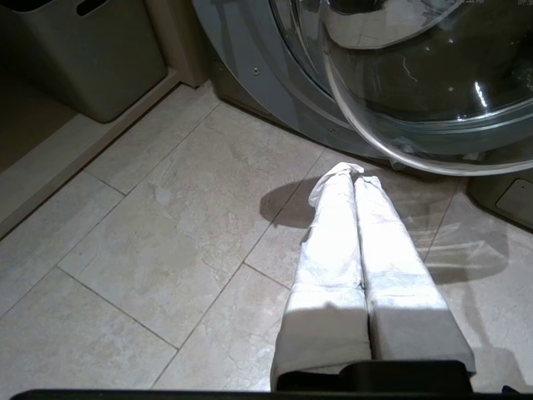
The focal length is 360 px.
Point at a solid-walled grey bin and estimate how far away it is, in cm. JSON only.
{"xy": [76, 43], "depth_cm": 75.9}
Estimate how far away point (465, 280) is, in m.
0.778
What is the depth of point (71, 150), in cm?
88.9
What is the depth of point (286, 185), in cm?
89.4
